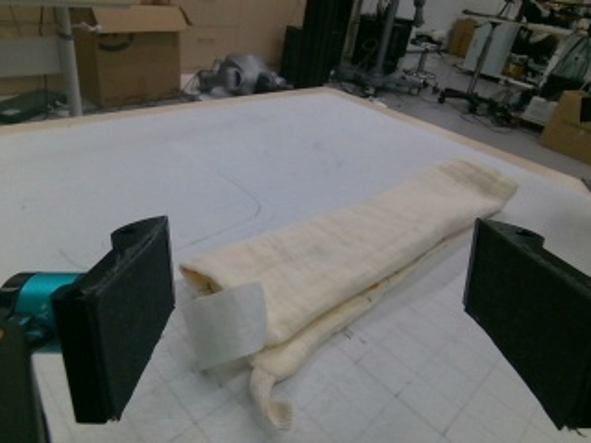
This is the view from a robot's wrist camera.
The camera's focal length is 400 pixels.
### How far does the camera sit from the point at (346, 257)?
About 24.3 cm.

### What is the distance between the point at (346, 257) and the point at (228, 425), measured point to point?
About 11.6 cm.

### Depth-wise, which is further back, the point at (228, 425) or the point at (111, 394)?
The point at (228, 425).

